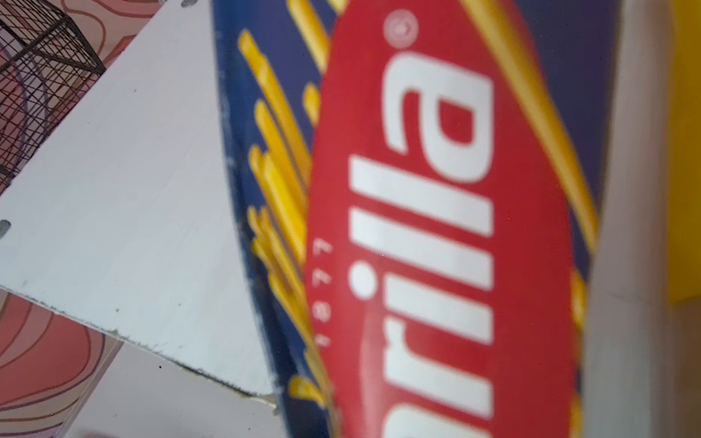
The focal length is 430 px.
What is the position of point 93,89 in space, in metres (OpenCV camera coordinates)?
(-0.144, -0.070, 0.270)

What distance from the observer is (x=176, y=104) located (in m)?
0.237

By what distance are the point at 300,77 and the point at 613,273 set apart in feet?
0.356

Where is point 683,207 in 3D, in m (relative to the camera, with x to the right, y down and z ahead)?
(0.093, -0.003, 0.106)

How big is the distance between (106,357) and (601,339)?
0.733 meters

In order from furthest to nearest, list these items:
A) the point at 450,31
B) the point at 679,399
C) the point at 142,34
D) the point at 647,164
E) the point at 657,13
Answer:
1. the point at 142,34
2. the point at 657,13
3. the point at 647,164
4. the point at 679,399
5. the point at 450,31

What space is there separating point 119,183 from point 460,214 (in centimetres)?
20.4

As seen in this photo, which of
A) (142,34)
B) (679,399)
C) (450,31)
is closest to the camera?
(450,31)

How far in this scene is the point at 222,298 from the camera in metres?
0.165

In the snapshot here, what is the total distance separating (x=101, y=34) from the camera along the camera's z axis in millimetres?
587

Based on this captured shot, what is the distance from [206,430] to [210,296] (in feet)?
1.402

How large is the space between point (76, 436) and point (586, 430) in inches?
25.75

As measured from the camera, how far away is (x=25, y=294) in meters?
0.202

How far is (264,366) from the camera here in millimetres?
145

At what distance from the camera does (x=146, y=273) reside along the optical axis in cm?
18.4

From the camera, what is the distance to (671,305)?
0.102 meters

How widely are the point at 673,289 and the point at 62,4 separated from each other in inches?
25.87

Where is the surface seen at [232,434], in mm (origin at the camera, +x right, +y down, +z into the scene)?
(-129, 229, 513)

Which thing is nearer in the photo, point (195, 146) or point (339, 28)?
point (339, 28)

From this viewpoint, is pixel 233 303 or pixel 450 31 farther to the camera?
pixel 233 303

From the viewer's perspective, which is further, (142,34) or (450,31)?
(142,34)

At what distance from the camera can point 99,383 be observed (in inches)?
24.08

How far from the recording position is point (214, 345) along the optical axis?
0.156 meters
